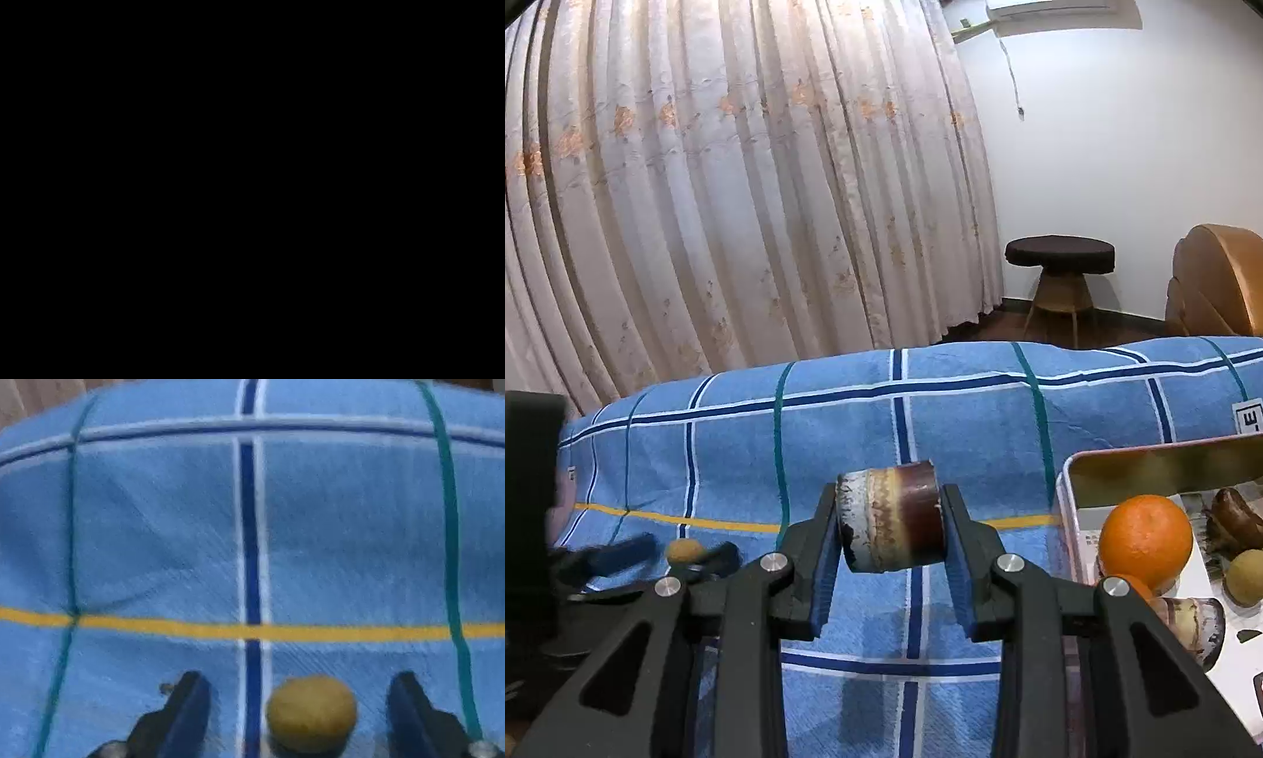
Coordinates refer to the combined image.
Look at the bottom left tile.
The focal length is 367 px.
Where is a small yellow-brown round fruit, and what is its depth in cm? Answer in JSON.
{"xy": [310, 714], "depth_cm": 9.9}
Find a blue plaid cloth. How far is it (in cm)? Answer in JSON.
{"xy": [339, 536], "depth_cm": 13.5}
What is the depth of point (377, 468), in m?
0.130
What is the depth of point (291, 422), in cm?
13.1
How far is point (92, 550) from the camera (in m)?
0.134
